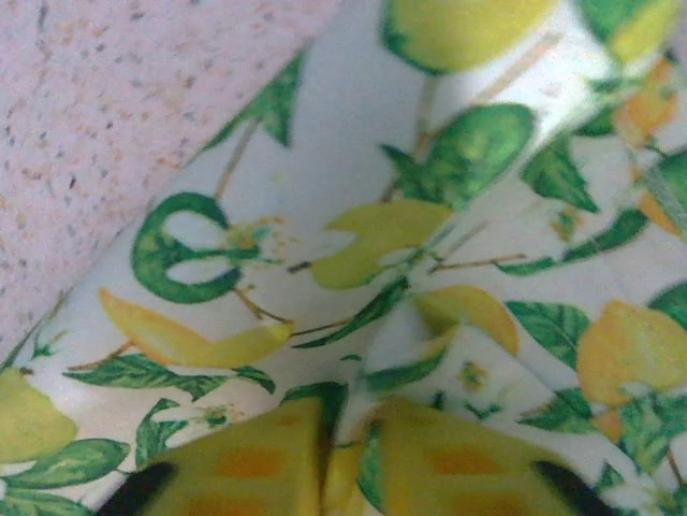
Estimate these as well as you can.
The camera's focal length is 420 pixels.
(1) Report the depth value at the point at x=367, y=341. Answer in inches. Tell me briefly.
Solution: Looking through the camera, the point at x=367, y=341 is about 3.4 in away.
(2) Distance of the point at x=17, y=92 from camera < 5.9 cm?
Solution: no
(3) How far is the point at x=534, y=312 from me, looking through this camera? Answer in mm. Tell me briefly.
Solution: Along the camera's viewing axis, the point at x=534, y=312 is 86 mm out.
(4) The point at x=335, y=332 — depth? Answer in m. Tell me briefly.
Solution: Along the camera's viewing axis, the point at x=335, y=332 is 0.081 m out.
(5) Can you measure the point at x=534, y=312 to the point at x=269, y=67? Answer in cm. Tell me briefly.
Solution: The point at x=534, y=312 and the point at x=269, y=67 sit about 8.0 cm from each other.
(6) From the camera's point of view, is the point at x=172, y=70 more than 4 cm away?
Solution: yes
